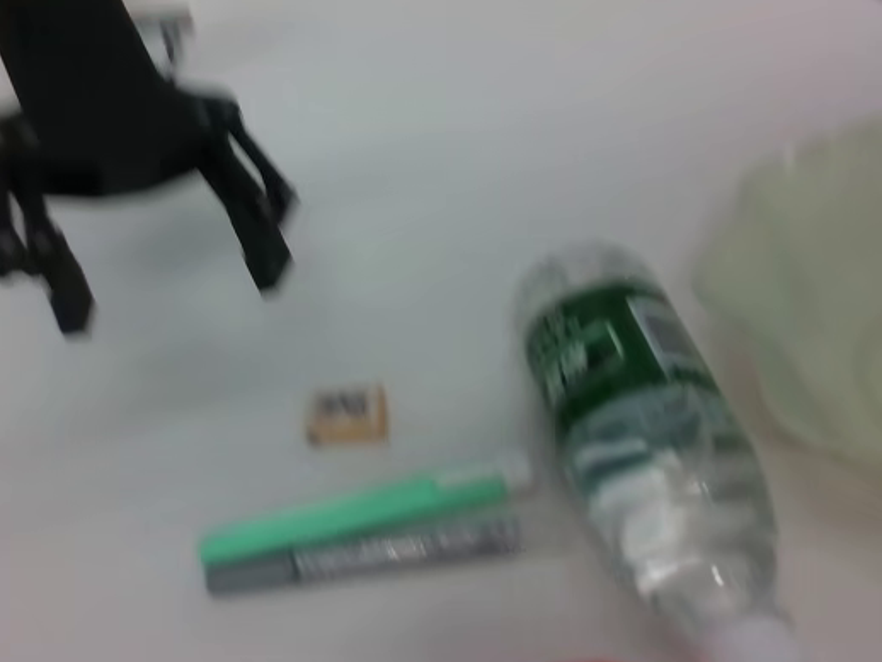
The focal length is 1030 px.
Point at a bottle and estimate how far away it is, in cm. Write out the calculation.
Position in the image: (661, 463)
Endpoints: (588, 518), (745, 437)
Span in pixels = sqrt((745 - 588)^2 + (518 - 437)^2) = 177 px
Physical span ≈ 5.9 cm
Depth = focal length * physical span / span in pixels = 1030 * 5.9 / 177 = 34.3 cm
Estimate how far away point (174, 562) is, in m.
0.398
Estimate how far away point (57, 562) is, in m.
0.407
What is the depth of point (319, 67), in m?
0.704
